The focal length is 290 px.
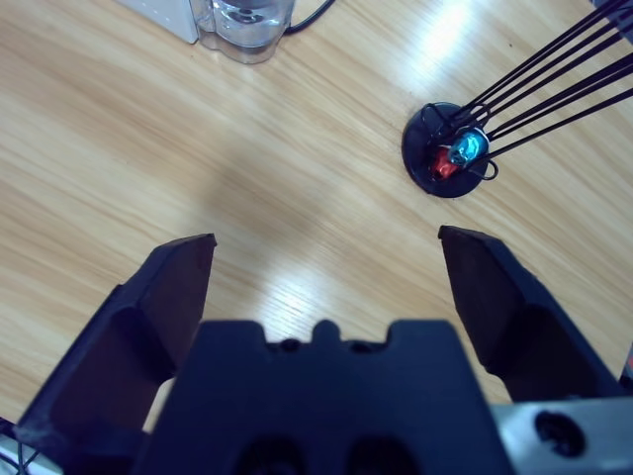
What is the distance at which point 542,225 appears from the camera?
0.379 m

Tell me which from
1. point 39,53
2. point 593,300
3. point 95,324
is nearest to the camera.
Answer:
point 95,324

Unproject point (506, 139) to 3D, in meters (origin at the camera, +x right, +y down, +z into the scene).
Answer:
(0.231, -0.142, 0.370)

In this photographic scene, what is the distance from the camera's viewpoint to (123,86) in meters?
0.272

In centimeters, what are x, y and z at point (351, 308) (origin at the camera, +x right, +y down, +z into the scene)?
(2.9, 6.2, 31.7)

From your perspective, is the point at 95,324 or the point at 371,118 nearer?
the point at 95,324

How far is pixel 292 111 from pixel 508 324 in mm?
295

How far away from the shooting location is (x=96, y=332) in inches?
2.55

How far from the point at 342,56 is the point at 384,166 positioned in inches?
5.05

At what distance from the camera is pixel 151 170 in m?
0.276

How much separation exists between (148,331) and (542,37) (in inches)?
22.04

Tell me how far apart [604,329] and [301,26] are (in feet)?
1.803

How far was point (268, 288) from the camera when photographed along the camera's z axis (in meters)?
0.297

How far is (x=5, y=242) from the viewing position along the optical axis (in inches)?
9.66

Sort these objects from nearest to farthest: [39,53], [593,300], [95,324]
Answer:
[95,324] < [39,53] < [593,300]

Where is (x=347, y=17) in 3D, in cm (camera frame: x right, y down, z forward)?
(2.6, -26.1, 32.5)

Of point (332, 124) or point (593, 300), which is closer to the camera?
point (332, 124)

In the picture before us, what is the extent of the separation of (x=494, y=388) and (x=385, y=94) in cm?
37.3

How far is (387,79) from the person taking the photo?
0.335m

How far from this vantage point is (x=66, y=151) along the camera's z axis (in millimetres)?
259

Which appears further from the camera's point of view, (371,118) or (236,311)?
(371,118)

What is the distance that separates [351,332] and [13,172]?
34.7cm

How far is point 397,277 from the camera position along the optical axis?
331mm
